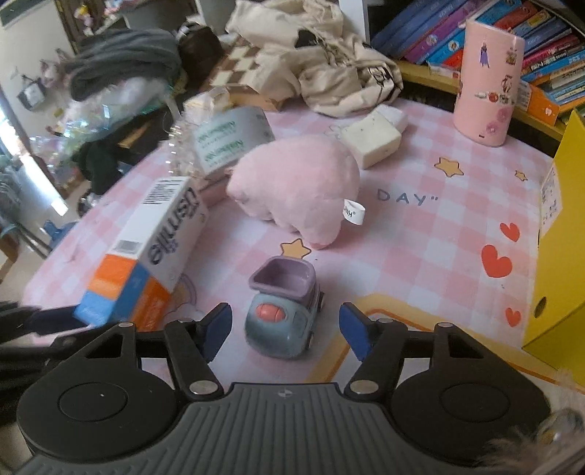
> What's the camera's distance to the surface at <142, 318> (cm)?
18cm
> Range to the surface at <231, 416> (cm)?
5cm
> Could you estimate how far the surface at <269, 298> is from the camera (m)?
0.14m
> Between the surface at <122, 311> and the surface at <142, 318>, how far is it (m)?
0.02m
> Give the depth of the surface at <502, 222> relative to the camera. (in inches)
8in
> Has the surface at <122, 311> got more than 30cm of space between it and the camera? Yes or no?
No
